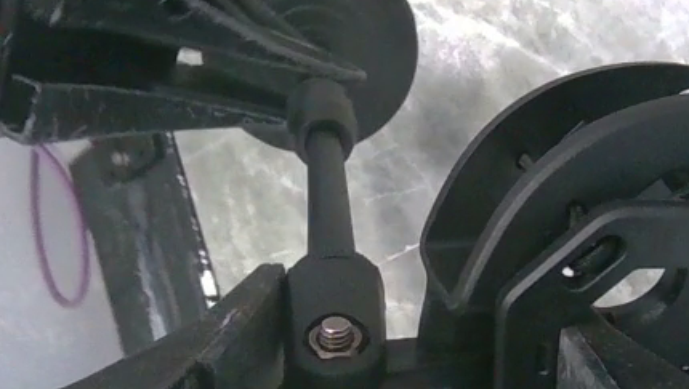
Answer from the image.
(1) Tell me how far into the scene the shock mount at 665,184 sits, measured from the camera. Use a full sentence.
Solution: The shock mount at 665,184 has a depth from the camera of 4.6 inches.
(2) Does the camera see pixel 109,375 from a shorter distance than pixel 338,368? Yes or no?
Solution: Yes.
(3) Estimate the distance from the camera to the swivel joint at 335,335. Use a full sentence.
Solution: Looking through the camera, the swivel joint at 335,335 is about 5.1 inches away.
